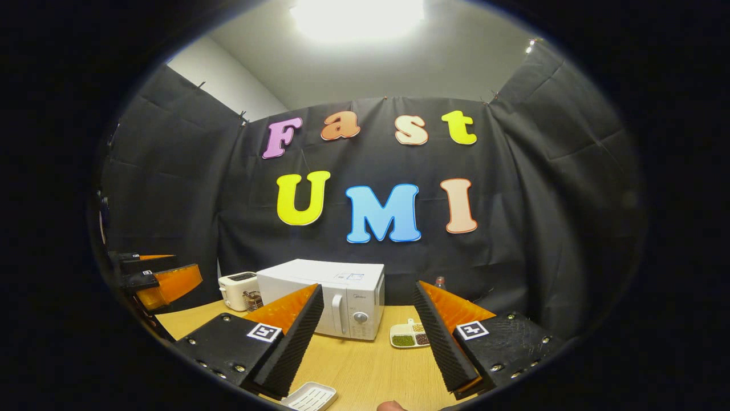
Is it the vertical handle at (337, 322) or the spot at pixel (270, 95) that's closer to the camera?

vertical handle at (337, 322)

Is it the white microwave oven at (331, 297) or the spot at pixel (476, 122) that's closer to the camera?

white microwave oven at (331, 297)

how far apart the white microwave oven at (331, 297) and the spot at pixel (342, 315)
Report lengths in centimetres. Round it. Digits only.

8

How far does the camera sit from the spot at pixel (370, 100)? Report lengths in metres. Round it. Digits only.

1.01

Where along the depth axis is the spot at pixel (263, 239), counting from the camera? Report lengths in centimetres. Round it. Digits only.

90

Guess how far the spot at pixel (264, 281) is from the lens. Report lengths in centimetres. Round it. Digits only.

49

